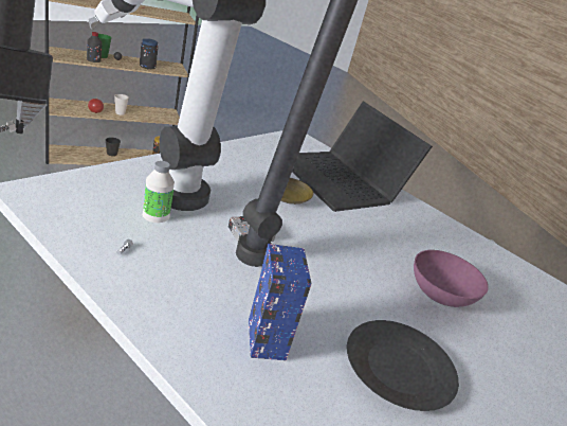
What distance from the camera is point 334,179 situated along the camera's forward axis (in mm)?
1483

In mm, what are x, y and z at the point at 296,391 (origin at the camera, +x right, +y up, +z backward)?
(21, -284, -818)

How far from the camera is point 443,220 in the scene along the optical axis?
4.755 feet

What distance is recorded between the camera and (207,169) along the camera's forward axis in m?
1.385

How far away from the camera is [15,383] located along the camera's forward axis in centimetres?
165.9

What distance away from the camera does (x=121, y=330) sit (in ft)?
2.771

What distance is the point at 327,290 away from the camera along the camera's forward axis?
1.056 meters

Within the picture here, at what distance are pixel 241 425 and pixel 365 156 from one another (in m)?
0.986

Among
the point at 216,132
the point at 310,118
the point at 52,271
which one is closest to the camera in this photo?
the point at 310,118

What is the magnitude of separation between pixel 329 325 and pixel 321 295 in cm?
8.7

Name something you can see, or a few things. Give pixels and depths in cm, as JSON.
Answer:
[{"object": "bottle", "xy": [159, 194], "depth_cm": 108.5}, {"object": "plate", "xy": [402, 366], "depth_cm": 91.4}, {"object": "box", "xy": [278, 302], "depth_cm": 79.6}, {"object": "bowl", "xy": [449, 279], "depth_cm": 117.5}]

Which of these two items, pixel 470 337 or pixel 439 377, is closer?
pixel 439 377

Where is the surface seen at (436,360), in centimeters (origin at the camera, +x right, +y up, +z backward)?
(28.0, -27.1, -93.5)

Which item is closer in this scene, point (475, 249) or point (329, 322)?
point (329, 322)

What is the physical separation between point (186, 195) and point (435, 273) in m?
0.599

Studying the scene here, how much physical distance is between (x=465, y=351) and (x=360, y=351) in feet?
0.771

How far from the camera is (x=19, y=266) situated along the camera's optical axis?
2105 millimetres

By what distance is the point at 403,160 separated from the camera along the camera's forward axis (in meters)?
1.451
